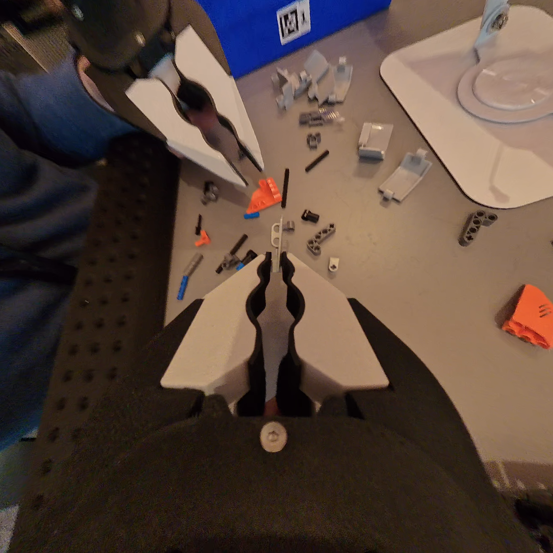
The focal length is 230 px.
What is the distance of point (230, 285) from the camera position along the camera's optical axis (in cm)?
10.1

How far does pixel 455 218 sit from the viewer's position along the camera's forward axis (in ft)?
0.64

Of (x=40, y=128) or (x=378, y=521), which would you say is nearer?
(x=378, y=521)

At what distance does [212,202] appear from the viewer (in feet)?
0.84

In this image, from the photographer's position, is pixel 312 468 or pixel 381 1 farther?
pixel 381 1

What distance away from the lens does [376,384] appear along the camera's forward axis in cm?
6.4

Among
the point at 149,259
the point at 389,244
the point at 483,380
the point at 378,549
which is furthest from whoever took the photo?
the point at 149,259

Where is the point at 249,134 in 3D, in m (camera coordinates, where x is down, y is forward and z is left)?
(-0.109, 0.178, 0.020)

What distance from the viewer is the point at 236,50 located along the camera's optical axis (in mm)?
285

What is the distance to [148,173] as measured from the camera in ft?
0.86

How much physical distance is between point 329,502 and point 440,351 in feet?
0.54

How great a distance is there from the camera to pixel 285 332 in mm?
194

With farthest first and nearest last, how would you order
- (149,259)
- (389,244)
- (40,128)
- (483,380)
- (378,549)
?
1. (40,128)
2. (149,259)
3. (389,244)
4. (483,380)
5. (378,549)

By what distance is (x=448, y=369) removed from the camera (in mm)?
162

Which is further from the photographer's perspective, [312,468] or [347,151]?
[347,151]

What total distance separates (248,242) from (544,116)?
0.924ft

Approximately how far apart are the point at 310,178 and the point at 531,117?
194 millimetres

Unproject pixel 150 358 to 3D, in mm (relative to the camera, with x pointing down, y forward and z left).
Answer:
(25, 70, 38)

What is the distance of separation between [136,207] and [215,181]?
0.09 metres

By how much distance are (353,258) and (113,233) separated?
0.794 feet

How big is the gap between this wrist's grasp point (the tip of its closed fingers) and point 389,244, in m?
0.11

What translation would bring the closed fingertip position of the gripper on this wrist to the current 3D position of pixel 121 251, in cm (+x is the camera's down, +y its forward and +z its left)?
(-1.1, 7.9, 15.5)

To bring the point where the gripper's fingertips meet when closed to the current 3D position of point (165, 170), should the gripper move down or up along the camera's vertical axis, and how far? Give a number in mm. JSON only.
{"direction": "up", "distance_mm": 106}

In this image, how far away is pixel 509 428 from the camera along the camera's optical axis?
145 mm

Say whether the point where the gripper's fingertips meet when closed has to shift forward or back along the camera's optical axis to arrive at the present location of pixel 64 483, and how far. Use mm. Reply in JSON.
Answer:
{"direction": "back", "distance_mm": 107}

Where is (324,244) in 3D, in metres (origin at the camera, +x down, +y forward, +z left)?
(-0.029, 0.213, -0.044)

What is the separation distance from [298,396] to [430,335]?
4.23 inches
